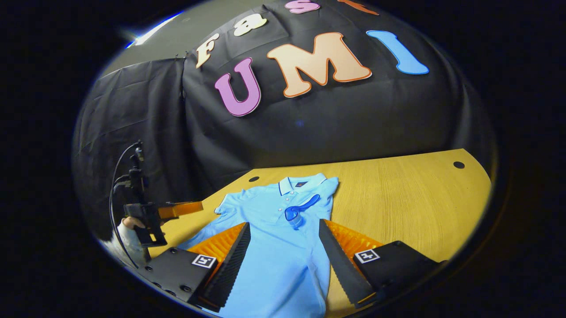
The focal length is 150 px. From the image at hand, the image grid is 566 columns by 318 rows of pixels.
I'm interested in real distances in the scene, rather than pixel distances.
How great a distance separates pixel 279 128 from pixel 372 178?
0.431m

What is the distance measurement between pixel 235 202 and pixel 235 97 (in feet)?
1.792

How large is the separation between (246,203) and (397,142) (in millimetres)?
597

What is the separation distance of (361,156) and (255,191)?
1.441 ft

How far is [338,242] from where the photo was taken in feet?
0.297

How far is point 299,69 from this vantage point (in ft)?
1.441

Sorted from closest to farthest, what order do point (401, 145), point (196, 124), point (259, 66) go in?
1. point (401, 145)
2. point (259, 66)
3. point (196, 124)

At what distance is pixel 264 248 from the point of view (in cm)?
23.2

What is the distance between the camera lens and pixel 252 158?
2.443ft

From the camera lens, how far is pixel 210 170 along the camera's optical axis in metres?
0.868

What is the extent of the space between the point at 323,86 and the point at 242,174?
0.679 meters

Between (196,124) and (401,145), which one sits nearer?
(401,145)

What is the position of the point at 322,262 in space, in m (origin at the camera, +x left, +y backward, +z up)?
(-0.062, -0.162, -0.176)

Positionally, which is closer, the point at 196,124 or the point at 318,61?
the point at 318,61

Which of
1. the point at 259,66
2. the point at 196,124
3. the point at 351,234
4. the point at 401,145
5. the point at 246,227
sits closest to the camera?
the point at 351,234

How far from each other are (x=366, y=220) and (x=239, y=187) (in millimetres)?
520

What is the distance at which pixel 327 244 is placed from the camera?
0.106 metres

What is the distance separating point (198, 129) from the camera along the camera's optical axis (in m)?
0.806

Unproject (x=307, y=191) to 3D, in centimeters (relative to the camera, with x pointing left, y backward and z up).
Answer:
(-7.0, -40.2, -9.6)

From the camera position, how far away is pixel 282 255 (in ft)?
0.675

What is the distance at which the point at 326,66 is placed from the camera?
0.392 meters

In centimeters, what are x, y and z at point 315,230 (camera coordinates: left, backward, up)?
(-6.0, -23.5, -14.5)

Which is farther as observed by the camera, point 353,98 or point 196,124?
point 196,124
